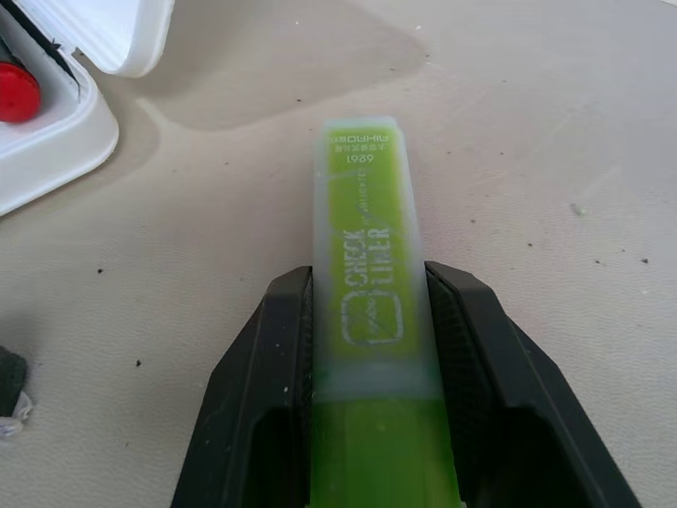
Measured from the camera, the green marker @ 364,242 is 92 millimetres away.
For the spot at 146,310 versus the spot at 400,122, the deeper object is the spot at 400,122.
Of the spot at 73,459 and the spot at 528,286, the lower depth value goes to the spot at 73,459.
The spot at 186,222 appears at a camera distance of 122 millimetres.
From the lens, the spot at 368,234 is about 94 millimetres away.
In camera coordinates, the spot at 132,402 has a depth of 93 millimetres.
